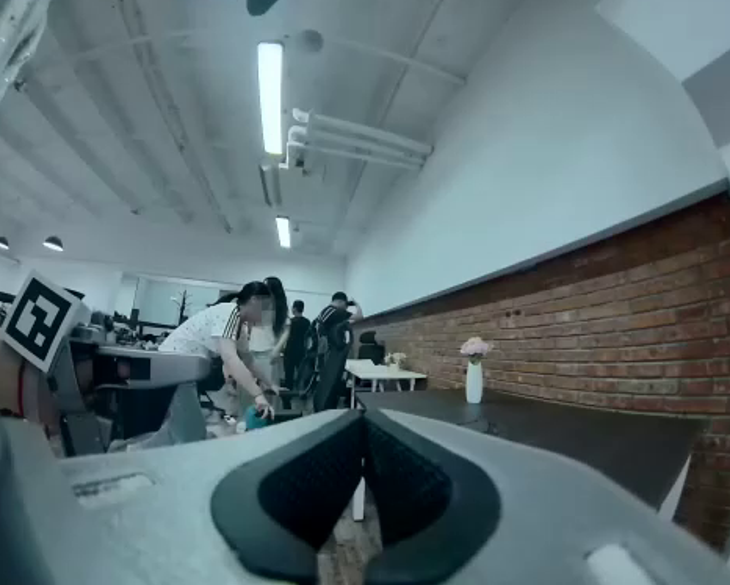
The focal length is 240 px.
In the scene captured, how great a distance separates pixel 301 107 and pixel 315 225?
2.40 meters

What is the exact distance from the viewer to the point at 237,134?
95.58 inches

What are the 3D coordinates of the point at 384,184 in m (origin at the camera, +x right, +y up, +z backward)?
(0.273, 1.506, -3.101)

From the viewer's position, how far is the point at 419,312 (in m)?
2.35

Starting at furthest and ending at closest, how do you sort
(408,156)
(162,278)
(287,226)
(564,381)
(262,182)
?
(162,278)
(287,226)
(262,182)
(408,156)
(564,381)

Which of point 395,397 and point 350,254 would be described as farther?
point 350,254

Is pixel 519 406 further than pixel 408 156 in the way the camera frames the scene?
No

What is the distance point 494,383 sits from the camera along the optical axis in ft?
4.22

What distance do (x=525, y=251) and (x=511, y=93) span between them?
102.6cm

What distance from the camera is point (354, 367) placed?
2.28 m

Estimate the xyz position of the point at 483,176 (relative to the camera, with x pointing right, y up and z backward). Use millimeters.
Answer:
(770, 753, -1349)

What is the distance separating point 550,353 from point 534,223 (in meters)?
0.64

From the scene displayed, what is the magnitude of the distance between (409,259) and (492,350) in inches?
50.11

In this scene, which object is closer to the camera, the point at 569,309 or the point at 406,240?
the point at 569,309

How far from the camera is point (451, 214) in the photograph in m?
1.70

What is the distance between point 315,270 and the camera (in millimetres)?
5426

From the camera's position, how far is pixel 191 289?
4702mm

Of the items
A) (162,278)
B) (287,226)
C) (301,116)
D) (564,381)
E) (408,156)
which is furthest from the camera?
(162,278)

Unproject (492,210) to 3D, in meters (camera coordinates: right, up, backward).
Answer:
(0.765, 0.487, -1.271)

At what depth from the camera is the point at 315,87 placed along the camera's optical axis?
182.3 centimetres

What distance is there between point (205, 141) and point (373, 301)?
10.627 ft

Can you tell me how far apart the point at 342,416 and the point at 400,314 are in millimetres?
2729

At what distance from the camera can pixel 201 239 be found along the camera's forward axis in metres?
4.81
